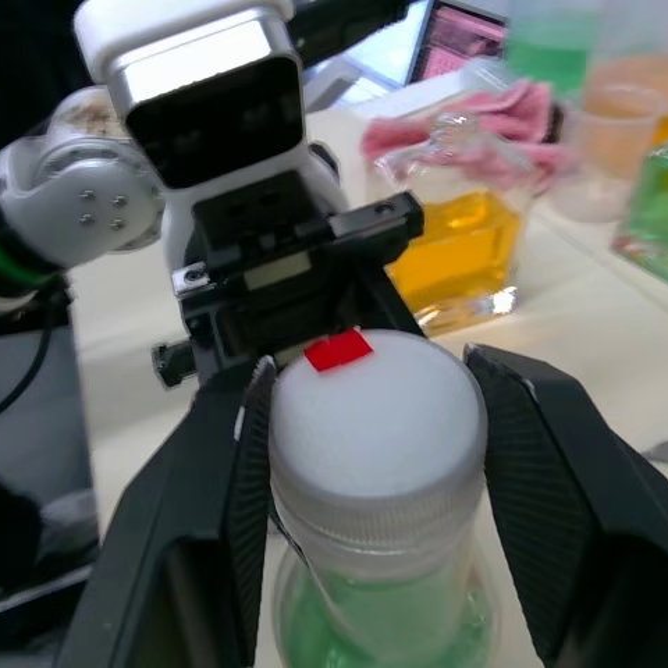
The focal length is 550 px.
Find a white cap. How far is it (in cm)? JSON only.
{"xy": [379, 434], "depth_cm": 8.4}
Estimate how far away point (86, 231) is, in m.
0.222
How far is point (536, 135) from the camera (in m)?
0.535
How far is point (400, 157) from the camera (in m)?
0.321
